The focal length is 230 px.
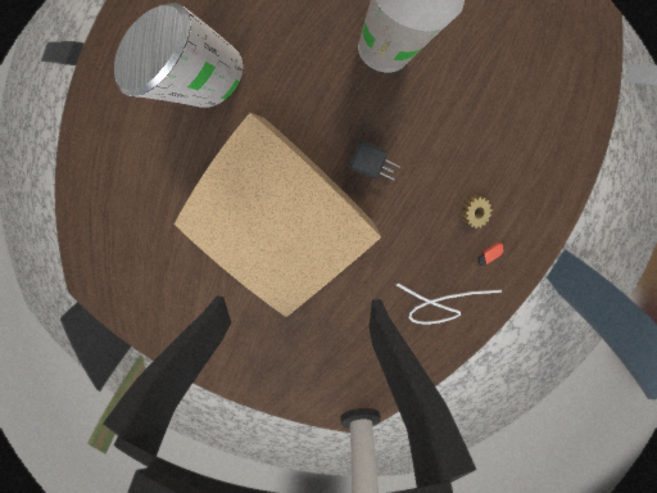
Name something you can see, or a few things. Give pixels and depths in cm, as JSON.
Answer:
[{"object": "box", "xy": [273, 217], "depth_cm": 19.8}, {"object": "plug", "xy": [370, 161], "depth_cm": 18.3}, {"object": "gear", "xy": [481, 212], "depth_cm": 22.7}, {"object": "can", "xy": [176, 59], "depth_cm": 8.9}, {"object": "bottle", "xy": [402, 30], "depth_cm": 9.4}]

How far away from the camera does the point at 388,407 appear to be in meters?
0.41

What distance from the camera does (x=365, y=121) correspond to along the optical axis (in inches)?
7.92

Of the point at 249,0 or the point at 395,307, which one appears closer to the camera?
the point at 249,0

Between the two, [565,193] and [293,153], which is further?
[565,193]

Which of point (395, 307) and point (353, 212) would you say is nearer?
point (353, 212)

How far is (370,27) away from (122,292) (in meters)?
0.51

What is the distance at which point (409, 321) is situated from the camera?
0.30m

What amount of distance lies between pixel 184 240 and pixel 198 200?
96 millimetres

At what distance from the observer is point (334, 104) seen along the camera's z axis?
19.5 centimetres

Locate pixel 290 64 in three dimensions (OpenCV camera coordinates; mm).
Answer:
(-37, -177, 177)

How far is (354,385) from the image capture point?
372 mm

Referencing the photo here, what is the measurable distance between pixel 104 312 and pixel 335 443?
2.67 metres

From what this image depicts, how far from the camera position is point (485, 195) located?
0.743 feet

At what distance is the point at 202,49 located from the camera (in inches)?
4.03

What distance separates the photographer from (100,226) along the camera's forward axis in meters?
0.25

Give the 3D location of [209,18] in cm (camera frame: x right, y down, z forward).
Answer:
(-13.2, -25.2, 14.4)

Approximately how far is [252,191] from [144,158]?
0.577 ft
